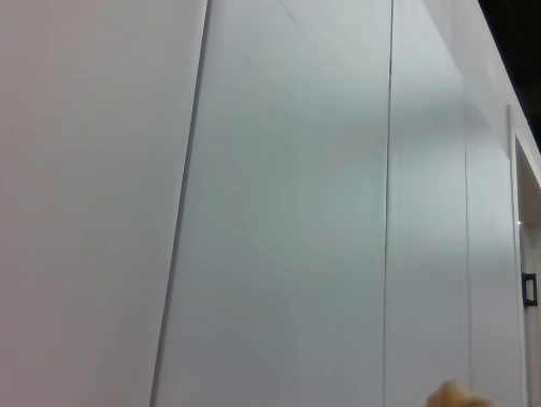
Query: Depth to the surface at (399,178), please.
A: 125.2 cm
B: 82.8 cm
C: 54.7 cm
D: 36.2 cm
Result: B
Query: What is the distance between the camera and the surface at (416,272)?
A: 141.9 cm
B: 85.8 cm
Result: B
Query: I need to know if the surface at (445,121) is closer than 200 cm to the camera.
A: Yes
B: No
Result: A
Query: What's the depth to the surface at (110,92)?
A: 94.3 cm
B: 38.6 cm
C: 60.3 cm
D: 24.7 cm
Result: B
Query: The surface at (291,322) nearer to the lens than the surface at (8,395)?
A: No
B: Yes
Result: A
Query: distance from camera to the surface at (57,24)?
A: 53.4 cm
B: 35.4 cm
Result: B
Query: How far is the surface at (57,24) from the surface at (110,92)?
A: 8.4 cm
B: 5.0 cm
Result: B
